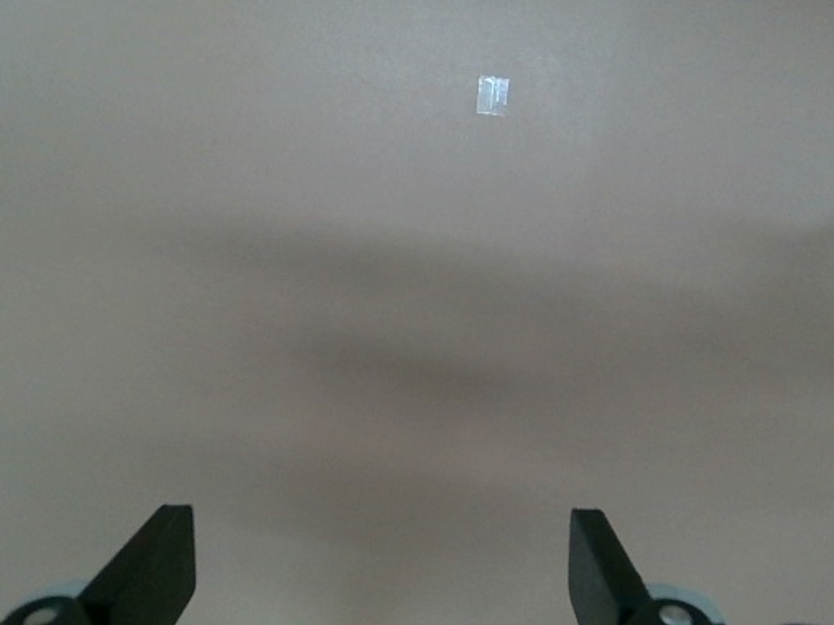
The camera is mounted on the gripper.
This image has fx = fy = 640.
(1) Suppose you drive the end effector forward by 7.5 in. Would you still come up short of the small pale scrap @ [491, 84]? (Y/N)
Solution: Y
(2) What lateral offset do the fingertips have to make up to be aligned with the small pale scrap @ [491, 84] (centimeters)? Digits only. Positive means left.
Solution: -6.4
